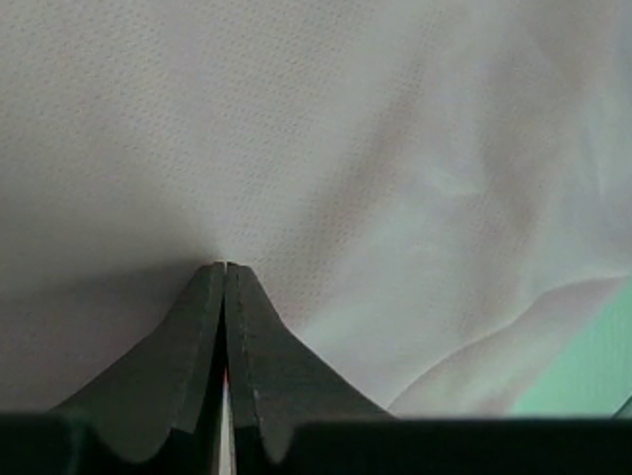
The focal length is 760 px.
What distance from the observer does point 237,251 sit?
0.15m

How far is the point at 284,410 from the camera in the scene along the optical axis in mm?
80

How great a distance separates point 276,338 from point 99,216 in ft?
0.14

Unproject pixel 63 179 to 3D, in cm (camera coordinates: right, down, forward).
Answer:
(-4.1, -0.9, 12.0)

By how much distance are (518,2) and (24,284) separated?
136 mm

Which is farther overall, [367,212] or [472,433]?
[367,212]

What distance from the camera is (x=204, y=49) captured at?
0.13m

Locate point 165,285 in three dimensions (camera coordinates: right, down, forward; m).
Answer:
(-0.029, 0.009, 0.144)

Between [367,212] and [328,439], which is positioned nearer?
[328,439]

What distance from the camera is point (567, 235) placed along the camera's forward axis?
0.24m

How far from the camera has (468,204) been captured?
198 mm

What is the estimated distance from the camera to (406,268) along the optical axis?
18.9 cm

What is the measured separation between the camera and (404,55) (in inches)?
6.59

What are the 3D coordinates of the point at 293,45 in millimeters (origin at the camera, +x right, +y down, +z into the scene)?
(-4, -37, 145)

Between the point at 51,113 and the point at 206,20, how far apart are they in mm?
33

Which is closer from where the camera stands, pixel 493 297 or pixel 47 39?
pixel 47 39

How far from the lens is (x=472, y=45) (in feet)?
0.60

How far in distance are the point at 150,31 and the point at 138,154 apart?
0.068 ft

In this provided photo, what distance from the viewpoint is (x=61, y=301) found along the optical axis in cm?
12.9

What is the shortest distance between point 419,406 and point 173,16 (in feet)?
0.44

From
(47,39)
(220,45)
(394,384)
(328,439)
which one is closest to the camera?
(328,439)

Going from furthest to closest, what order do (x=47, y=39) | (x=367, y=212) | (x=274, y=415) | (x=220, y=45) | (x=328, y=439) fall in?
(x=367, y=212)
(x=220, y=45)
(x=47, y=39)
(x=274, y=415)
(x=328, y=439)

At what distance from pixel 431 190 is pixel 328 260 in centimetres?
3.4
